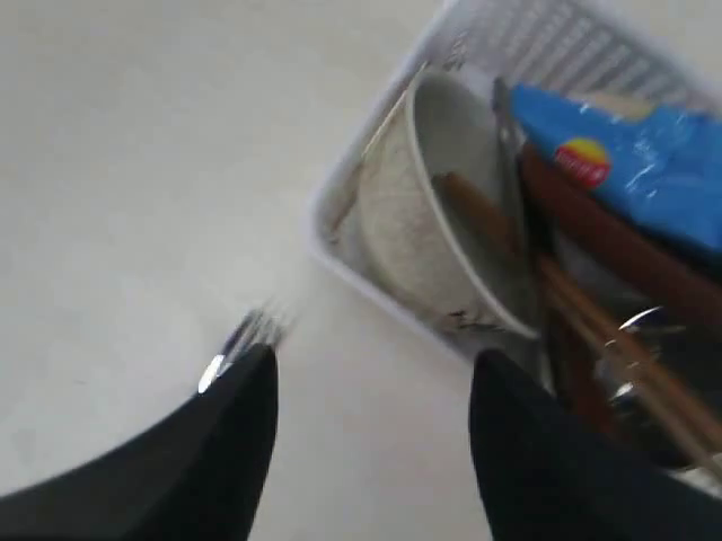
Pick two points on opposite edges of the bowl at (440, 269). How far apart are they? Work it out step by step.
Actual size: about 9.9 cm
Opposite edges: (409, 86), (458, 328)
Apparent size = sqrt((458 - 409)^2 + (328 - 86)^2) = 247 px
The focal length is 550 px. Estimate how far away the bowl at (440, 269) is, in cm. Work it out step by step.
Depth = focal length * actual size / apparent size = 550 * 9.9 / 247 = 22.0 cm
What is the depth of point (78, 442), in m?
0.288
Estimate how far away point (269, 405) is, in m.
0.109
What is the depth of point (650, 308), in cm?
22.4
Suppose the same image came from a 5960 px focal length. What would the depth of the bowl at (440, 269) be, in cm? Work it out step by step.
Depth = focal length * actual size / apparent size = 5960 * 9.9 / 247 = 238.9 cm
